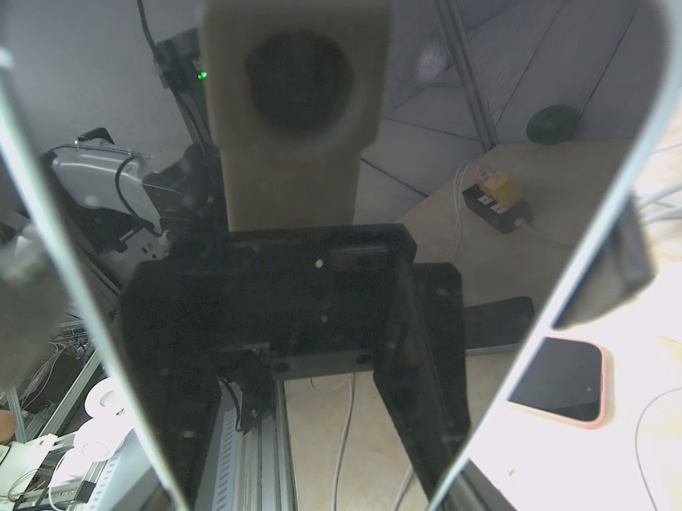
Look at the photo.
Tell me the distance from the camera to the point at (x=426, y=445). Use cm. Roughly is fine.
8

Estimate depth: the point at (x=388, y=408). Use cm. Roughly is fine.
10

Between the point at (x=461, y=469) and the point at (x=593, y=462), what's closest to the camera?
point at (x=461, y=469)

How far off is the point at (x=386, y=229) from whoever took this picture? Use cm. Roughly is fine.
10

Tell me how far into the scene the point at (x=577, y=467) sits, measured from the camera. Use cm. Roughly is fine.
23

